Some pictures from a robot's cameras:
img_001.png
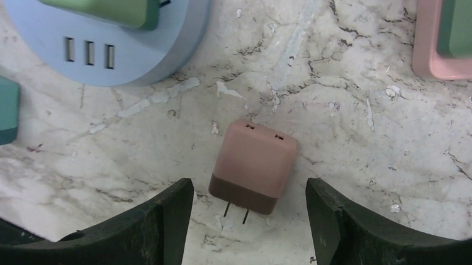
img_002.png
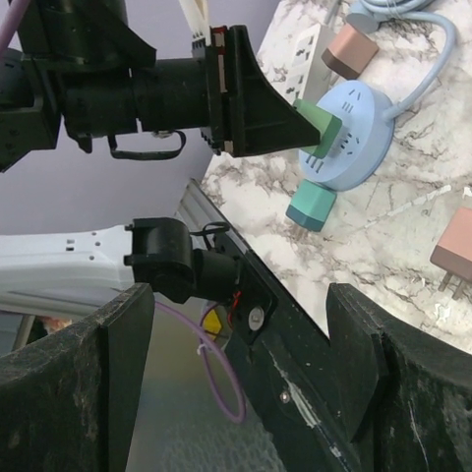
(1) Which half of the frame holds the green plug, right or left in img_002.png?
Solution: Right
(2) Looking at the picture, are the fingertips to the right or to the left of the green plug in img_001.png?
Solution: Right
